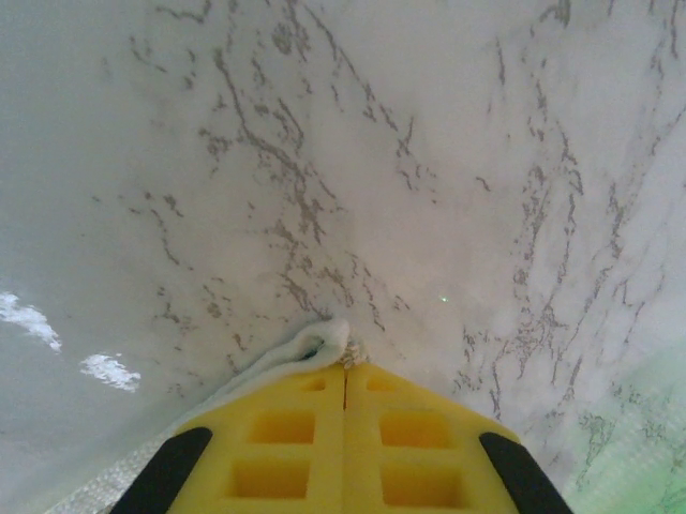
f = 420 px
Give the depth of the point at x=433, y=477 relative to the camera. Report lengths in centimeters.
6.0 centimeters
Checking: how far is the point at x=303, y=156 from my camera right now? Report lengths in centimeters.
6.6 centimeters
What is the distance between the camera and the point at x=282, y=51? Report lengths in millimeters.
57 millimeters
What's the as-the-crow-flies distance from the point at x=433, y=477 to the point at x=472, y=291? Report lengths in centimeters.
4.5 centimeters
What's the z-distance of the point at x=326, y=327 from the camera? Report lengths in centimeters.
8.4 centimeters
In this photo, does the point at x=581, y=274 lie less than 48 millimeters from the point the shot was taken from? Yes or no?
no
